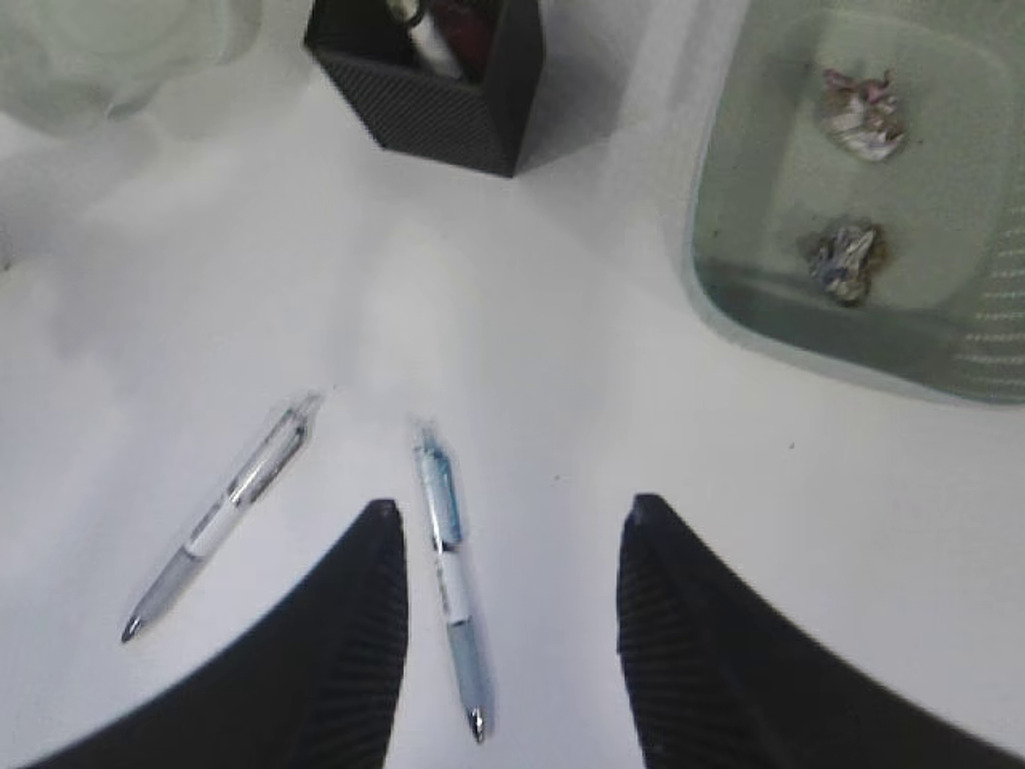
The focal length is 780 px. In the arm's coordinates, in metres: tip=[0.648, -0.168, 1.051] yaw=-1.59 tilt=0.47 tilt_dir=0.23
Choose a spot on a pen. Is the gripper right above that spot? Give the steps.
Pen: at (290, 431)
Spot straight below the gripper: (562, 421)
Gap right in the image ≈ -0.135 m
Gap up in the image ≈ -0.005 m
Image right, in the arm's axes = (cos(yaw), sin(yaw)) = (cos(-1.59), sin(-1.59)) = (-0.019, -1.000)
Image up, in the arm's axes = (-sin(yaw), cos(yaw)) = (1.000, -0.019)
Move = gap right × image right + gap up × image up = -0.135 × (-0.019, -1.000) + (-0.005) × (1.000, -0.019) = (-0.002, 0.135) m
New position = tip + move = (0.648, -0.168) + (-0.002, 0.135) = (0.646, -0.033) m
Distance to move = √((-0.002)² + 0.135²) = 0.135 m
Lined up (within 0.02 m)? 0.135 ≥ 0.02, so no
